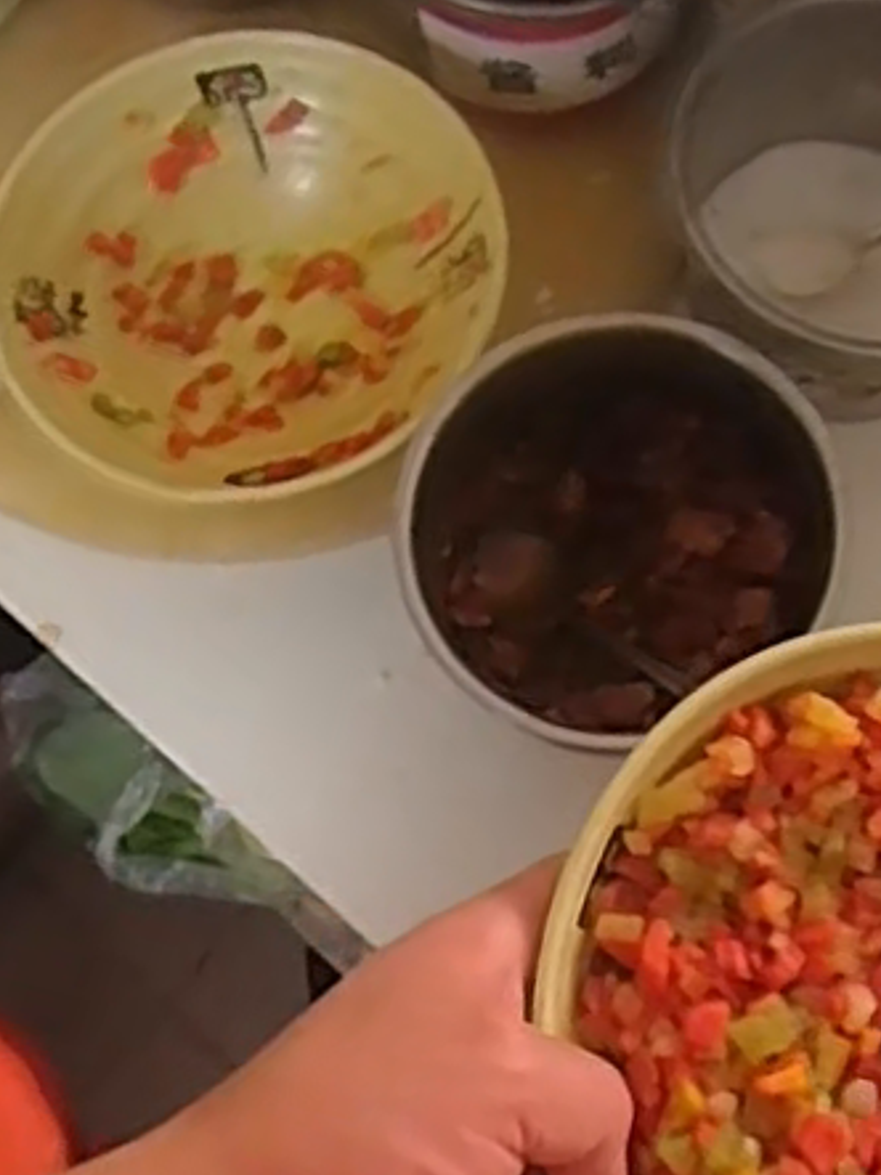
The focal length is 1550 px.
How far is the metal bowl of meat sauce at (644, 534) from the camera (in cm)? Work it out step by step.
Endpoints: (396, 534), (842, 534)
Actual size ≈ 16.5 cm
Size in the image = 842 − 396 = 446 px
Depth = focal length × actual size ÷ size in the image = 1550 × 16.5 ÷ 446 = 57.3 cm
